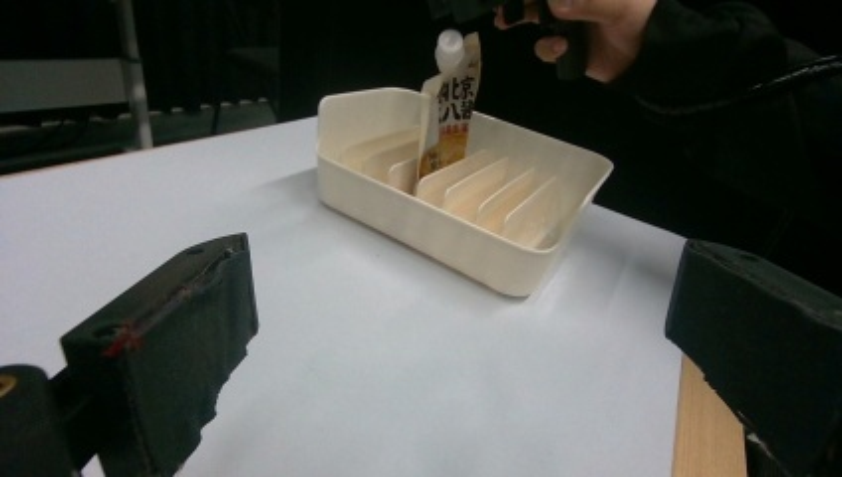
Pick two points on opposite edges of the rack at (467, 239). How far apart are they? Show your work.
True size: about 22.8 cm
Opposite edges: (318, 144), (573, 232)
Size in the image = sqrt((573 - 318)^2 + (232 - 144)^2) = 270 px
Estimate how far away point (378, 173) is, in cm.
36.5
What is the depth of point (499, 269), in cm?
31.4
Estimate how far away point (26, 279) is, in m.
0.254
